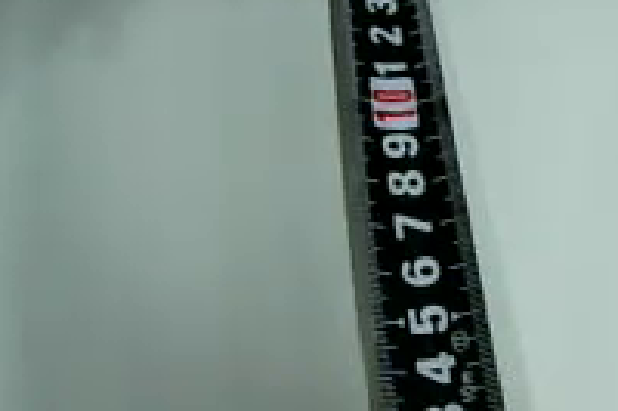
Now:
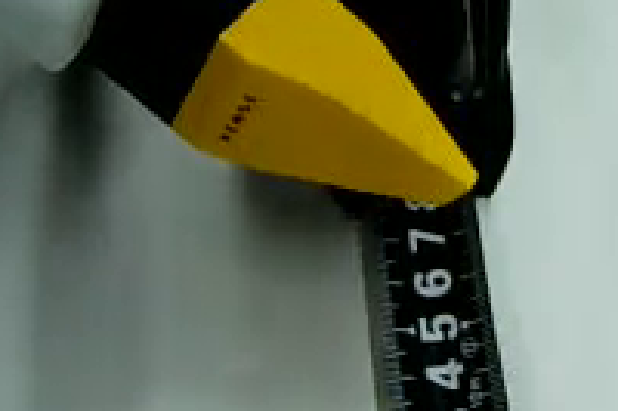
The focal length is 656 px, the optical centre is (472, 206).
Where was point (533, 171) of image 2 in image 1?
out of view
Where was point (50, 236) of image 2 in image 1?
out of view
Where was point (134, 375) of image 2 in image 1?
out of view
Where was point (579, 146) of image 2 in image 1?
out of view
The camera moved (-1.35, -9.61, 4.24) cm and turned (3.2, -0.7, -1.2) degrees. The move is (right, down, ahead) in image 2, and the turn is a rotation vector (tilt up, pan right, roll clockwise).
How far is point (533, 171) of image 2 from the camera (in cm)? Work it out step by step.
In image 1: out of view, so can't triangulate
Depth ≈ 15.6 cm
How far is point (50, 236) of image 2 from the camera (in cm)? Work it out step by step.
In image 1: out of view, so can't triangulate
Depth ≈ 15.2 cm
